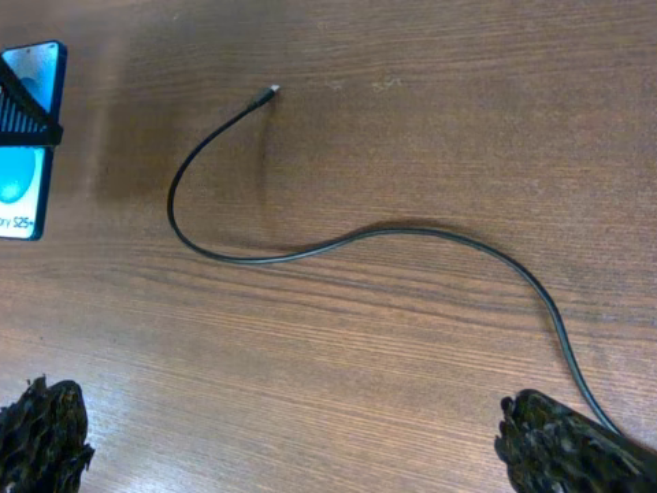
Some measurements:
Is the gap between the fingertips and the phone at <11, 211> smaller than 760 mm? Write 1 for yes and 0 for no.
1
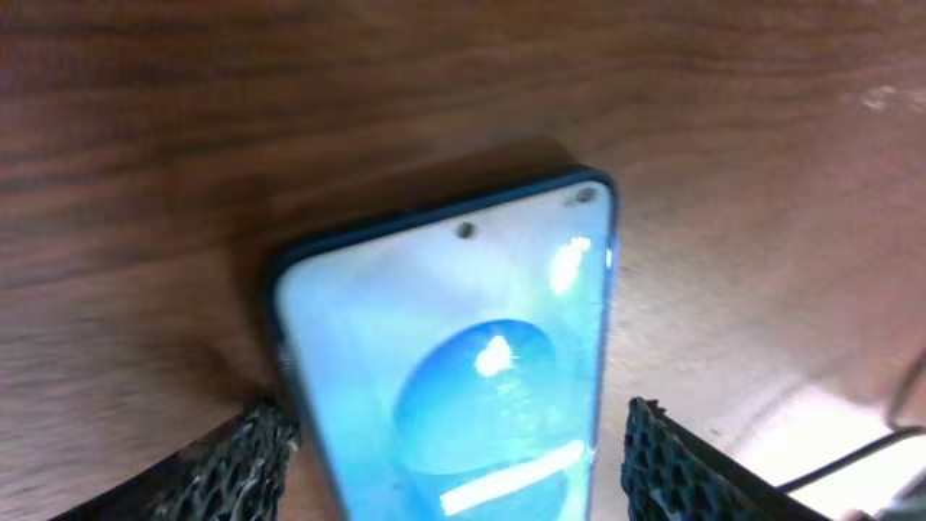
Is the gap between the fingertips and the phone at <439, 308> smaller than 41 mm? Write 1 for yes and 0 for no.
1
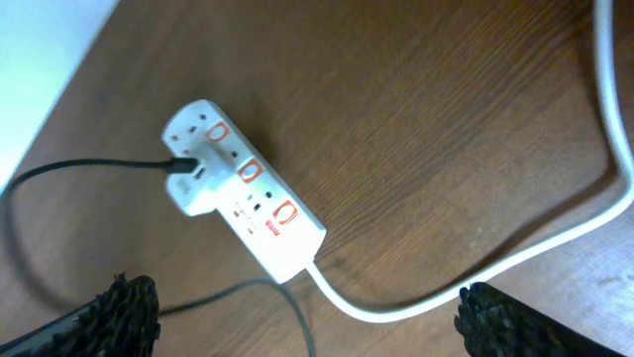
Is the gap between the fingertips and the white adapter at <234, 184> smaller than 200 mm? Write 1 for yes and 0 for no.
0
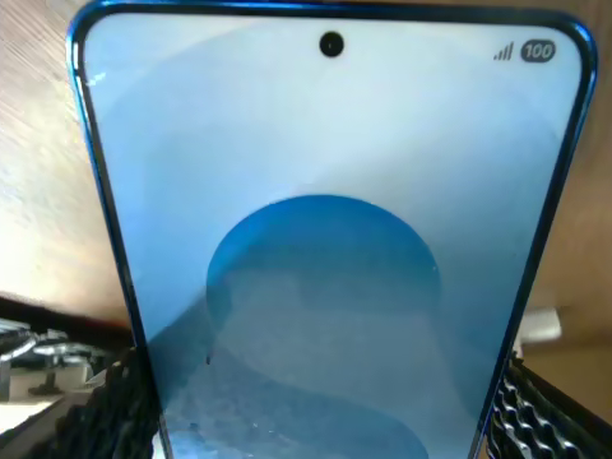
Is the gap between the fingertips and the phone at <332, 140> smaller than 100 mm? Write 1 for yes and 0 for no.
1
